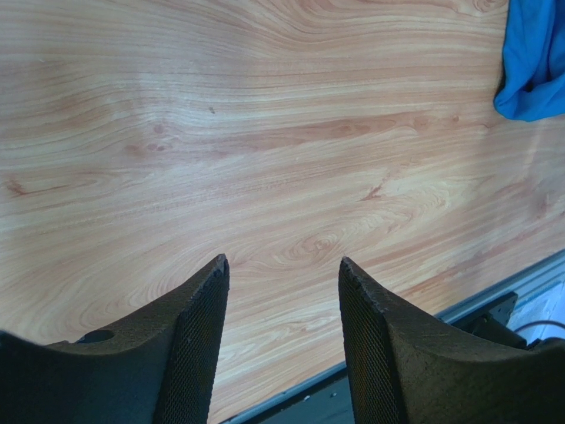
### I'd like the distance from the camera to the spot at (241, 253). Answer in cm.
29 cm

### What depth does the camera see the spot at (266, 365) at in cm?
36 cm

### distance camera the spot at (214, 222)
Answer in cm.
27 cm

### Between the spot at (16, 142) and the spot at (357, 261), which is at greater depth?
the spot at (357, 261)

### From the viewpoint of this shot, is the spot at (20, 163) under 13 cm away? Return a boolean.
false

